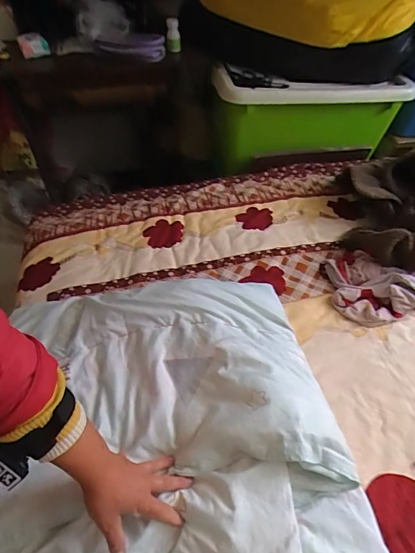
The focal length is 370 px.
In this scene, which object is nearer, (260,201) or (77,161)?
(260,201)

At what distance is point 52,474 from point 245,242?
0.69 metres

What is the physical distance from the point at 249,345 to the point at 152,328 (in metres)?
0.18

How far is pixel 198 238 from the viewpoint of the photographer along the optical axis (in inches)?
39.21

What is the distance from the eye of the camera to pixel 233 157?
4.377 feet

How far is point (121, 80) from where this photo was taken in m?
1.03

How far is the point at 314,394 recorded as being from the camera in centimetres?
65.1

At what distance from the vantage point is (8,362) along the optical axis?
36.5cm

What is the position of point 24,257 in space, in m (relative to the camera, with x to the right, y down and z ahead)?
(-0.483, -0.050, 0.975)

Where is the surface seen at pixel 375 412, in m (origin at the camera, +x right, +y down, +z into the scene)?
(0.325, 0.263, 0.715)

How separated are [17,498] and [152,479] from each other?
18.4 centimetres

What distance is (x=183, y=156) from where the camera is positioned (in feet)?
5.05

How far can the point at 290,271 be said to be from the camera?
3.152 feet

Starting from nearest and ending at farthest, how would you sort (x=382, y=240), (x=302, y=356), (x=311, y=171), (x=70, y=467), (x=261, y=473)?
(x=70, y=467) < (x=261, y=473) < (x=302, y=356) < (x=382, y=240) < (x=311, y=171)

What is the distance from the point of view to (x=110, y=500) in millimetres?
457

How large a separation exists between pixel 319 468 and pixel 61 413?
1.286 feet

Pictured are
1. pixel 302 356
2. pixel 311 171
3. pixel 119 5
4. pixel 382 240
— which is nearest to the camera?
pixel 302 356

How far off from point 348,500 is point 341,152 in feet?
3.64

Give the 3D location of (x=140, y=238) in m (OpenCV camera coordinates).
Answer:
(-0.180, -0.103, 0.993)

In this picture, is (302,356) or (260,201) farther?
(260,201)

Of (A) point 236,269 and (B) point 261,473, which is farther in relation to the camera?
(A) point 236,269

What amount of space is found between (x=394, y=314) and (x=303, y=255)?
268mm

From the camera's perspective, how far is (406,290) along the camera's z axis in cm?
86.1
